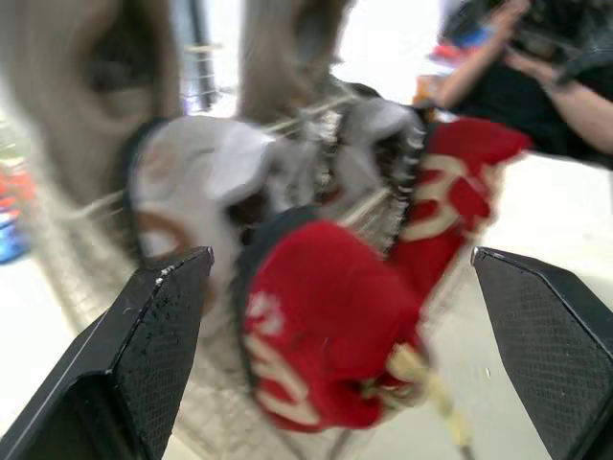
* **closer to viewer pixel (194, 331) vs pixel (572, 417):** pixel (572, 417)
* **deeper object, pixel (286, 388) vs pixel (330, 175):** pixel (330, 175)
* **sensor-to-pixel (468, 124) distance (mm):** 261
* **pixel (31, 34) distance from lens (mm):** 132
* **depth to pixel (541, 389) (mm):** 74
